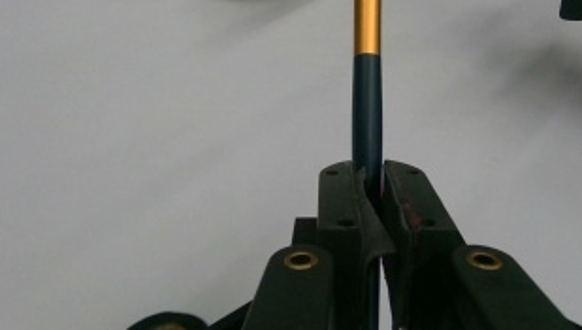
**Which is further off, the spot at pixel <53, 95> or the spot @ <366, 93>?**
Between the spot at pixel <53, 95> and the spot @ <366, 93>, the object deeper in the scene is the spot at pixel <53, 95>.

**Please tell me the depth of the spot at pixel <113, 189> as seen from the camera.**
In camera coordinates, the spot at pixel <113, 189> has a depth of 8.7 inches.

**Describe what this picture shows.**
A black robotic gripper holds a slim dark stick with a gold-coloured section upright against a plain pale grey background.

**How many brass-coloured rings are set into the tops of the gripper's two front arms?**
There are two brass-coloured rings.

**Judging from the image, how far is the spot at pixel <251, 293> from the spot at pixel <569, 157>?**
Between the spot at pixel <251, 293> and the spot at pixel <569, 157>, the distance is 9.2 inches.

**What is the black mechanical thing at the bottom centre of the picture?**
A gripper

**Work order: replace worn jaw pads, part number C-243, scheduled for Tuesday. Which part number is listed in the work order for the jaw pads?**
The part number listed is C-243.

